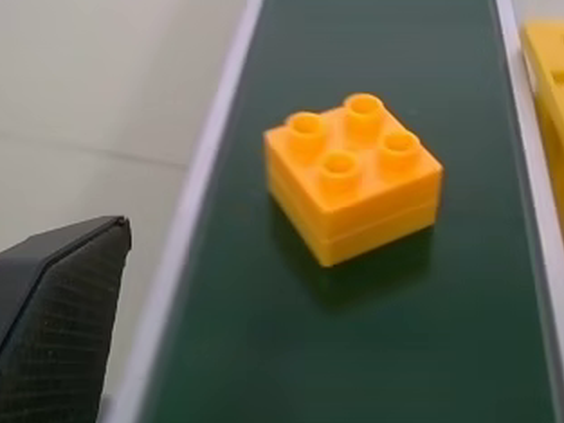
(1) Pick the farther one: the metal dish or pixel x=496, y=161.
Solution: Metal dish not visible.
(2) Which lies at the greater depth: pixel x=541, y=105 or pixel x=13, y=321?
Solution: Pixel x=541, y=105.
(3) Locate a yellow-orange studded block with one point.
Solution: x=354, y=177
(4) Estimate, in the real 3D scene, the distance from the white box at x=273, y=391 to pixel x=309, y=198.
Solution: Not in view.
